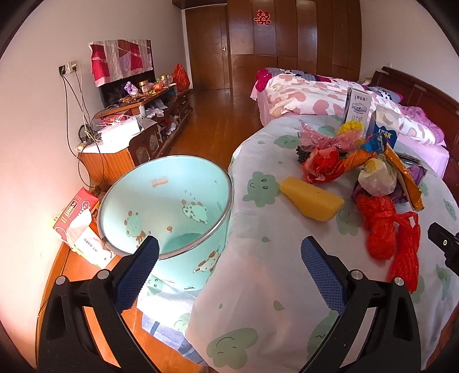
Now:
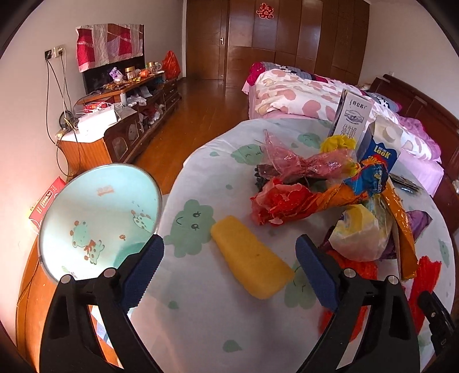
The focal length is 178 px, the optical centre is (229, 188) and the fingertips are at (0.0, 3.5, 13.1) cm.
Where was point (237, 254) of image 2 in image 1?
[305, 192]
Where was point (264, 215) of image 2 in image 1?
[312, 175]
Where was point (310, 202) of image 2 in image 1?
[340, 165]
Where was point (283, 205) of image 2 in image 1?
[325, 162]
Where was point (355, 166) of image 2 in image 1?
[365, 140]
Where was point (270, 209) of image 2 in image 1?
[316, 169]
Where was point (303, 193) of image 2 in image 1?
[335, 156]
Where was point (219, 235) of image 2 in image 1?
[288, 186]
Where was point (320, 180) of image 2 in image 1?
[342, 154]
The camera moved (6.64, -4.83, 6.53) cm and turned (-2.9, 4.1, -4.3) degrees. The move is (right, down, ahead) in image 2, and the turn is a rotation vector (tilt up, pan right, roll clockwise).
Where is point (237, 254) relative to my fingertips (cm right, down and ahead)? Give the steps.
Same point in image 1: (305, 192)
Lens distortion: small
Without the rotation = (305, 192) rotated by (2.9, -4.1, 4.3) degrees = (290, 188)
Parallax in y = 188 - 254 = -66 px
Pixels from centre = 188 - 188 = 0 px
Depth = (focal length × move down - pixels from centre × move ahead) / parallax = (178 × (-4.83) - 0 × 6.53) / (-66) = (-859.74 - 0) / (-66) = -859.74 / (-66) = 13.0 cm
Right of the camera ≈ 0.6 cm
Down from the camera ≈ 5.1 cm
From the fingertips = (right, down, depth) - fingertips = (0.6, 5.1, 13.0) - (0.0, 3.5, 13.1) = (0.6, 1.6, -0.1) cm
Is that point where the fingertips would close? maybe
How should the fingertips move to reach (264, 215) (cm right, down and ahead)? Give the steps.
Same point in image 1: (312, 175)
Lens distortion: small
Without the rotation = (312, 175) rotated by (2.9, -4.1, 4.3) degrees = (298, 172)
Parallax in y = 172 - 215 = -43 px
Pixels from centre = 172 - 188 = -16 px
Depth = (focal length × move down - pixels from centre × move ahead) / parallax = (178 × (-4.83) - (-16) × 6.53) / (-43) = (-859.74 - (-104.48)) / (-43) = -755.26 / (-43) = 17.6 cm
Right of the camera = (x - centre x) × depth / focal length = (264 - 229) × 17.6 / 178 = 3.5 cm
Down from the camera = (y - centre y) × depth / focal length = (215 - 188) × 17.6 / 178 = 2.7 cm
From the fingertips = (right, down, depth) - fingertips = (3.5, 2.7, 17.6) - (0.0, 3.5, 13.1) = (3.5, -0.8, 4.5) cm
Is that point where the fingertips would close? no
